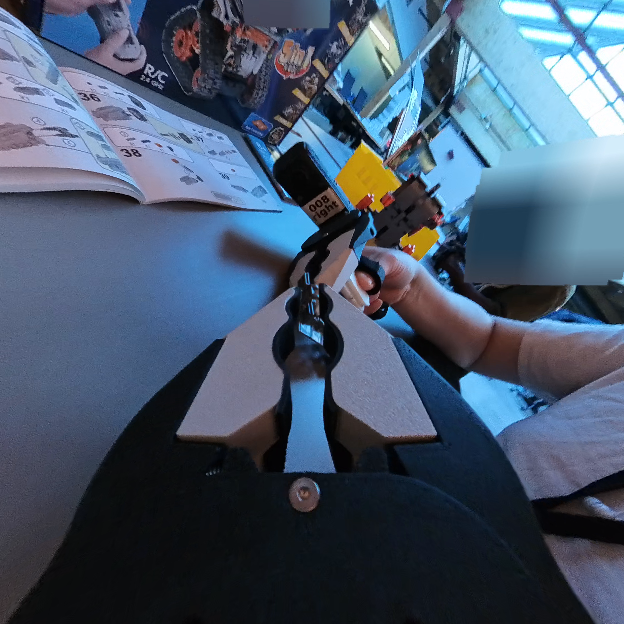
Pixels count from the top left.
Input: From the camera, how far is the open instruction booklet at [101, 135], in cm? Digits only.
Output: 17.4
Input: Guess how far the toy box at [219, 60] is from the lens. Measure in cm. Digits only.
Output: 28.7
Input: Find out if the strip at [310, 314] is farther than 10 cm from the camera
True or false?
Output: true
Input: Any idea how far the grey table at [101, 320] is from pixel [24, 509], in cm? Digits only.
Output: 7.4
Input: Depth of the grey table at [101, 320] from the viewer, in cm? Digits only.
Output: 12.8
